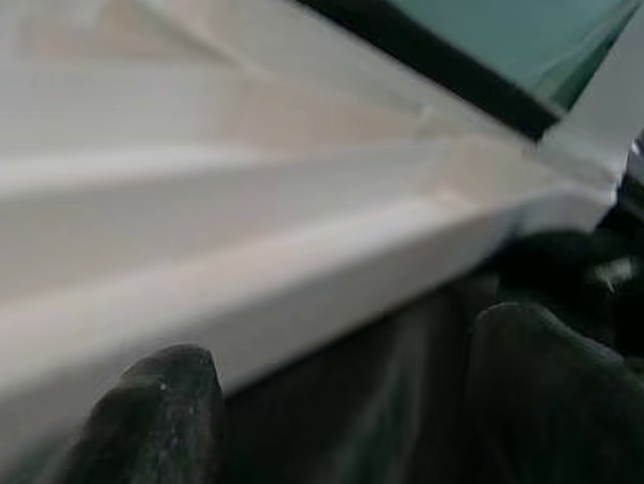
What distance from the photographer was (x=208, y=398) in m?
0.09

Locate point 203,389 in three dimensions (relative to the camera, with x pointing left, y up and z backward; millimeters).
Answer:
(16, -19, -88)

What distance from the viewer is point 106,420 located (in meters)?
0.07

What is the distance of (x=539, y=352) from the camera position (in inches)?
3.47

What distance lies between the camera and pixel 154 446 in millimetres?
69

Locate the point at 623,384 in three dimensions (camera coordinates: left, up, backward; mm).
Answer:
(-33, -16, -75)

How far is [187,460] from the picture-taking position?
0.252 feet

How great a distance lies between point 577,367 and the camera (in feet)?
0.26

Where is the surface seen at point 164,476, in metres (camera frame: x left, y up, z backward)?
(0.016, -0.024, -0.068)

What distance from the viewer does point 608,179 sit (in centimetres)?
37.5

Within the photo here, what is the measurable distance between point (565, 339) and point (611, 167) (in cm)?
33.9

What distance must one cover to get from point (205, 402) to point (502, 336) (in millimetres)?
43

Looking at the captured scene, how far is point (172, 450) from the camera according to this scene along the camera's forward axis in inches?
2.82

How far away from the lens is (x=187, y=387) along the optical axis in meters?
0.08
